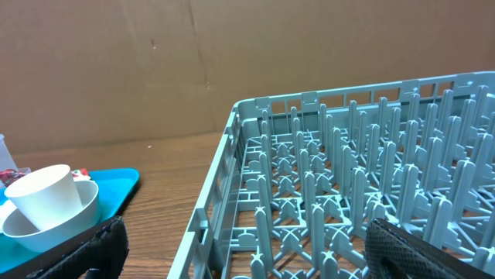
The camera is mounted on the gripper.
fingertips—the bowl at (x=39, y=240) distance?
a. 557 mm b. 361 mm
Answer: b. 361 mm
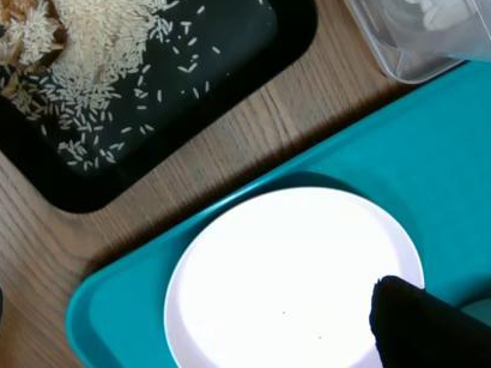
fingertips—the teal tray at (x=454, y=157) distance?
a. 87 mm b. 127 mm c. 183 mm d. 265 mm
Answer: d. 265 mm
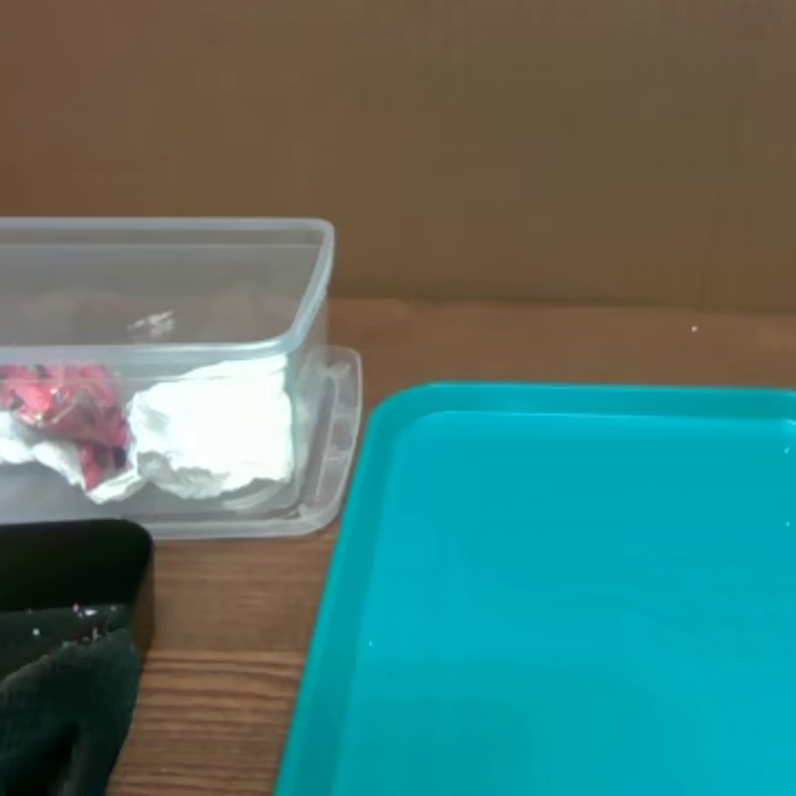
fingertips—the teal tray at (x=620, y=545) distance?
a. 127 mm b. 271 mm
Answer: b. 271 mm
